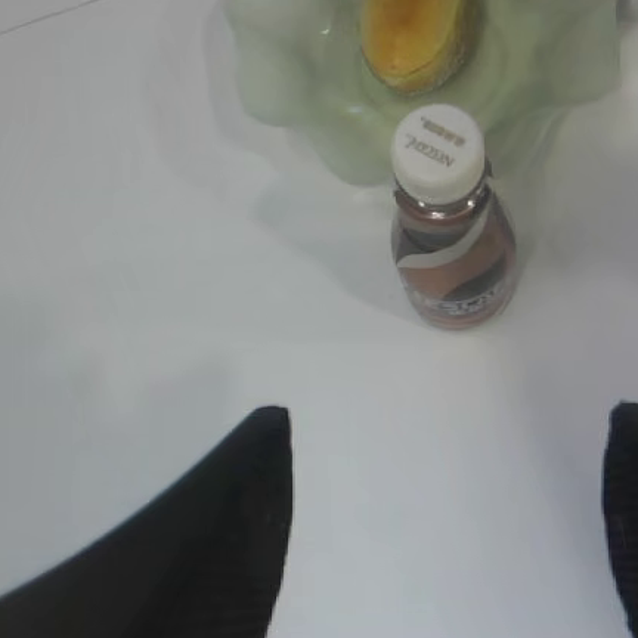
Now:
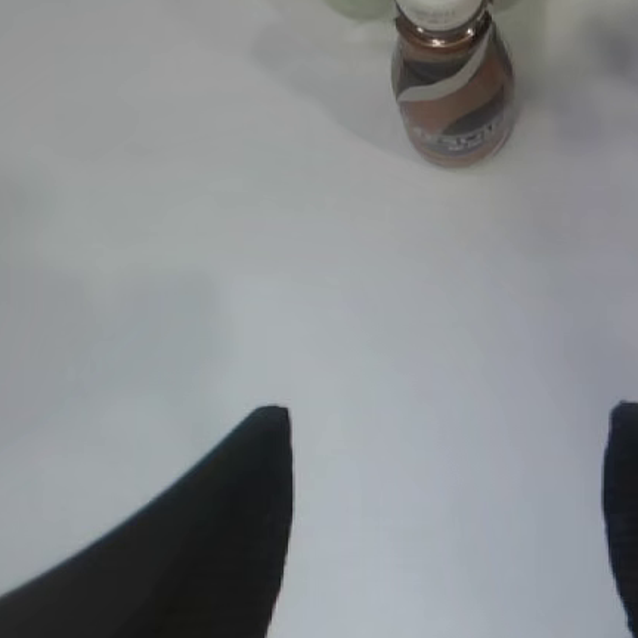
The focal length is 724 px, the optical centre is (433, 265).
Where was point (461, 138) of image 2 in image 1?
[462, 303]
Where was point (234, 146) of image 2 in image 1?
[230, 307]
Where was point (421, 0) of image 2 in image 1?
[421, 177]
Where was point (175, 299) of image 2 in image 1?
[156, 469]
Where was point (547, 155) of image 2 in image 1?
[551, 317]
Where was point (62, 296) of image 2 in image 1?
[38, 466]
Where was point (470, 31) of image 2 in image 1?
[470, 203]
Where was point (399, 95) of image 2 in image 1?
[398, 261]
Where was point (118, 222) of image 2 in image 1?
[104, 385]
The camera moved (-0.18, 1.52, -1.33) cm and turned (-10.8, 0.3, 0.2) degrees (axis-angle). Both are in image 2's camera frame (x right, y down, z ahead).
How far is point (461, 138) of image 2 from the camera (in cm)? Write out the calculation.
In image 1: (462, 303)
Lens distortion: small
With the camera's turn undone = (462, 303) rotated by (10.8, -0.3, -0.2) degrees = (458, 166)
Parallax in y = 166 − 138 = 28 px
Pixels from centre = 166 − 265 = -99 px
Depth = (focal length × move down − pixels from centre × move ahead) ÷ parallax = (724 × 1.52 − (-99) × (-1.33)) ÷ 28 = (1100.48 − 131.67) ÷ 28 = 968.81 ÷ 28 = 34.6 cm
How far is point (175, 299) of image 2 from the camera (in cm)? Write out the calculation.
In image 1: (156, 469)
Lens distortion: small
With the camera's turn undone = (156, 469) rotated by (10.8, -0.3, -0.2) degrees = (162, 329)
Parallax in y = 329 − 299 = 30 px
Pixels from centre = 329 − 265 = 64 px
Depth = (focal length × move down − pixels from centre × move ahead) ÷ parallax = (724 × 1.52 − 64 × (-1.33)) ÷ 30 = (1100.48 − (-85.12)) ÷ 30 = 1185.6 ÷ 30 = 39.5 cm
